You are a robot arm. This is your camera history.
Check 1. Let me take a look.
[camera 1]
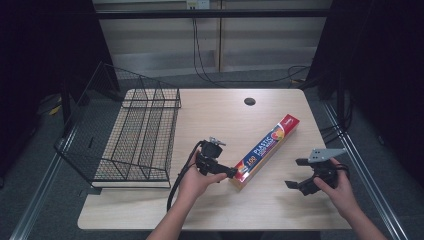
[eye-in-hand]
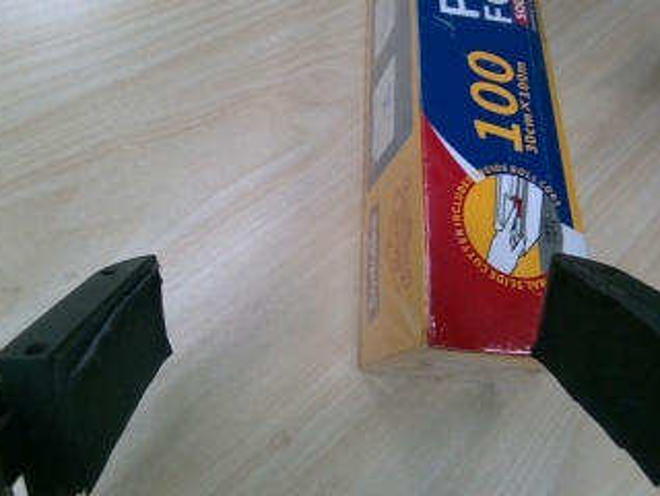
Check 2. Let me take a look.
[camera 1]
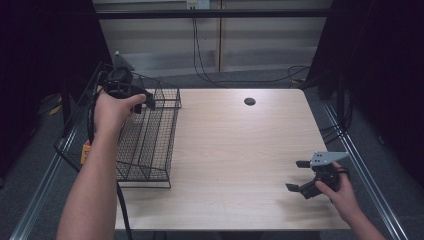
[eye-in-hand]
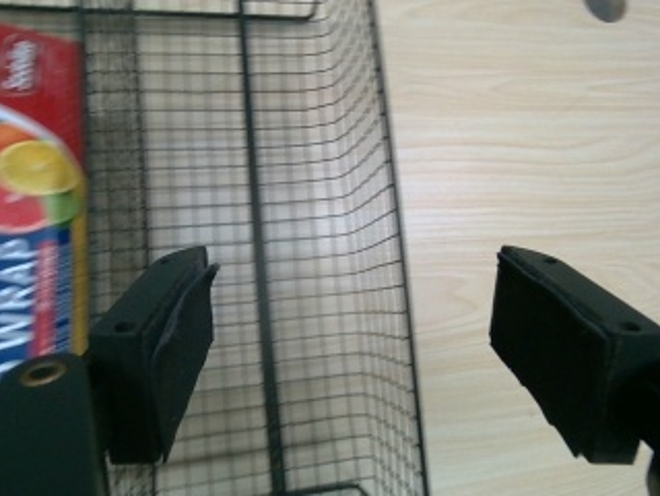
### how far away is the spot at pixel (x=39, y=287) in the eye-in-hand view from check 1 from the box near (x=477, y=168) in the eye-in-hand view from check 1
The real-world distance between the box near (x=477, y=168) in the eye-in-hand view from check 1 and the spot at pixel (x=39, y=287) in the eye-in-hand view from check 1 is approximately 0.140 metres.

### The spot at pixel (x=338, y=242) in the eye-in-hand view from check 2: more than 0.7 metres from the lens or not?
No

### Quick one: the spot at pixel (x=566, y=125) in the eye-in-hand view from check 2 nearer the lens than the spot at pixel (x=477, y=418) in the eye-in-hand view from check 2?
No

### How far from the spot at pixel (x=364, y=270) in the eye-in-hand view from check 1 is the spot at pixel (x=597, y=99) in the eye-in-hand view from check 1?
The vector from the spot at pixel (x=597, y=99) in the eye-in-hand view from check 1 to the spot at pixel (x=364, y=270) in the eye-in-hand view from check 1 has a length of 0.172 metres.

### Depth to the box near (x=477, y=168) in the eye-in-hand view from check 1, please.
The box near (x=477, y=168) in the eye-in-hand view from check 1 lies at roughly 0.137 metres from the camera.

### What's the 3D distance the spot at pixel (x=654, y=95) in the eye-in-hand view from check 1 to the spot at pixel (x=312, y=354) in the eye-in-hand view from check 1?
The spot at pixel (x=654, y=95) in the eye-in-hand view from check 1 and the spot at pixel (x=312, y=354) in the eye-in-hand view from check 1 are 0.246 metres apart.

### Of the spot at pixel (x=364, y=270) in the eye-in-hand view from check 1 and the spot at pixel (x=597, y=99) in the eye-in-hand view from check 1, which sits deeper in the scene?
Checking the spot at pixel (x=364, y=270) in the eye-in-hand view from check 1 against the spot at pixel (x=597, y=99) in the eye-in-hand view from check 1, the farther from the camera turns out to be the spot at pixel (x=597, y=99) in the eye-in-hand view from check 1.

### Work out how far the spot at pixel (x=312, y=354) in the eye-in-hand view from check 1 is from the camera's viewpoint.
The range from the camera to the spot at pixel (x=312, y=354) in the eye-in-hand view from check 1 is 0.153 metres.

